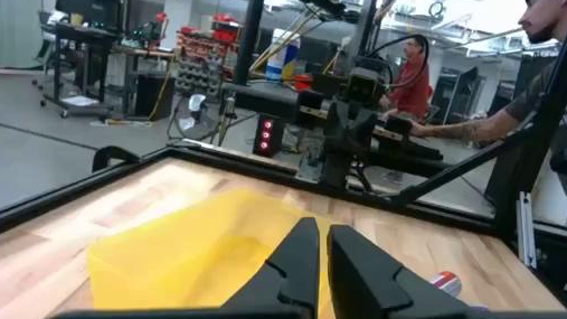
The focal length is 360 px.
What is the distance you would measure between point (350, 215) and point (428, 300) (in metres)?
0.760

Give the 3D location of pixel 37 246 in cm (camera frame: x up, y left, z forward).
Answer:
(-11.3, 31.8, 47.0)

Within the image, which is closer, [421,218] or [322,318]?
[322,318]

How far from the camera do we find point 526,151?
70.0 centimetres

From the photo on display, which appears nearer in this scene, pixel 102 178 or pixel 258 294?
pixel 258 294

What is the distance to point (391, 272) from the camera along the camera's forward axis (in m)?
0.071

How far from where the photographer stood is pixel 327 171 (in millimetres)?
897

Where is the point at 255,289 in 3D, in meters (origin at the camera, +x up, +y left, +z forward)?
(-0.023, 0.005, 0.063)

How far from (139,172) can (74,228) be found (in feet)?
0.829

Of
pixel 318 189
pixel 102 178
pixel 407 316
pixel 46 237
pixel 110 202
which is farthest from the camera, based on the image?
pixel 318 189

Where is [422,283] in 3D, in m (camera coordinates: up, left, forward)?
(-0.023, -0.026, 0.065)

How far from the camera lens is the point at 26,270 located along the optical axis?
424 mm

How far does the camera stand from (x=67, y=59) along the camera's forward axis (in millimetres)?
3903

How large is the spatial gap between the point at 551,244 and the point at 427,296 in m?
0.991

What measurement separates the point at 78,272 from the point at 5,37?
205.25 inches

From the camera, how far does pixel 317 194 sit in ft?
2.939

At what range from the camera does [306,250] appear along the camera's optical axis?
0.082m

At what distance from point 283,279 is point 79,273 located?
0.459 meters

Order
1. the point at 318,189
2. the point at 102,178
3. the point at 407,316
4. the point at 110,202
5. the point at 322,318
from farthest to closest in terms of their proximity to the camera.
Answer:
the point at 318,189 > the point at 102,178 > the point at 110,202 > the point at 322,318 > the point at 407,316

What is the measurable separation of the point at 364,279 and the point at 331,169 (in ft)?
2.716

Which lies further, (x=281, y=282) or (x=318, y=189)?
(x=318, y=189)

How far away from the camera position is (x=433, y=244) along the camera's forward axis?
72.8 cm

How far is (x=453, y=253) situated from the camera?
2.313 ft
